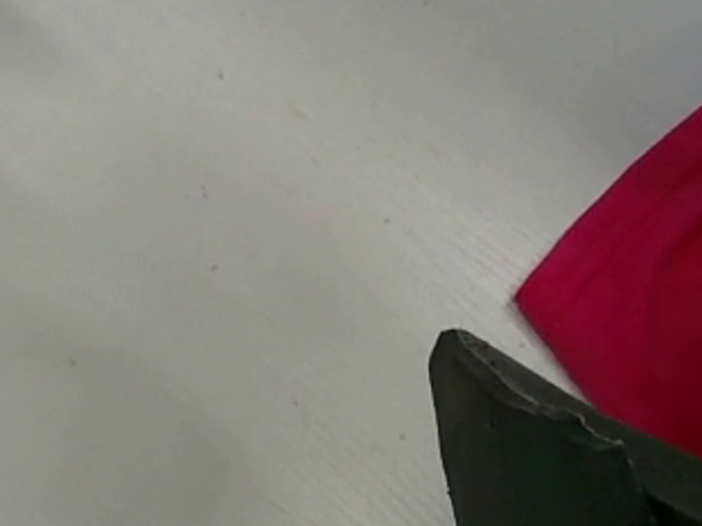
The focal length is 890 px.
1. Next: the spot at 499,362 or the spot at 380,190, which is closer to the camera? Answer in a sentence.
That would be the spot at 499,362.
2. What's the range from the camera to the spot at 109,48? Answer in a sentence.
I'd say 38.1 cm.
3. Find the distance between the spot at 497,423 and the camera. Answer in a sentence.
It's roughly 12.1 cm from the lens.
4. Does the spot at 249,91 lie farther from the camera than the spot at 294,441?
yes
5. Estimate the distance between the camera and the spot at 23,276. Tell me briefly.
About 33.7 cm from the camera.
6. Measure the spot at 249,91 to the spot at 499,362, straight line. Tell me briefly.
Roughly 26.8 cm.
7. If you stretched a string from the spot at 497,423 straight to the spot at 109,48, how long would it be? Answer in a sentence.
It comes to 31.1 cm.
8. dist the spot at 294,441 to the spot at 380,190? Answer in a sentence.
The distance is about 10.9 cm.
